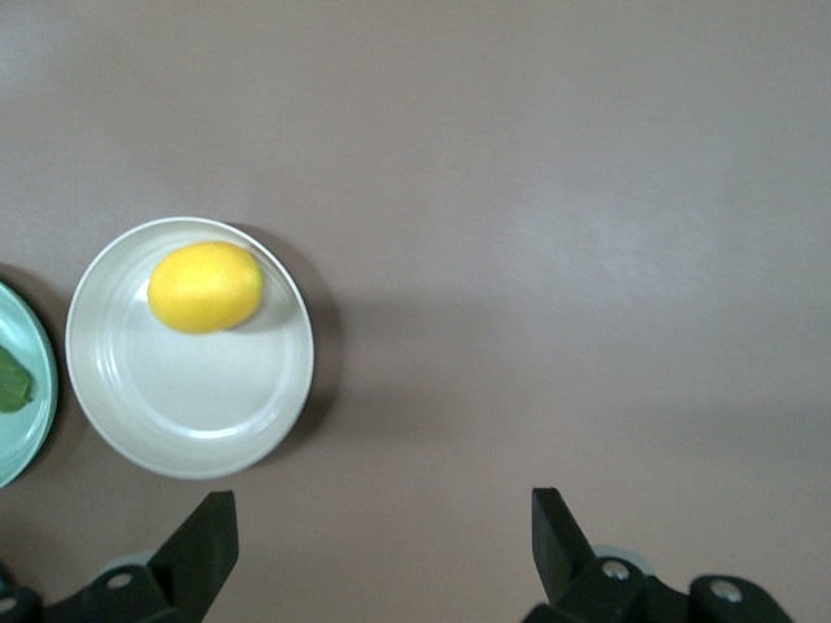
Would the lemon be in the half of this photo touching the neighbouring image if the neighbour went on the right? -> no
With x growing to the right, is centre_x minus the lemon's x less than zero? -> no
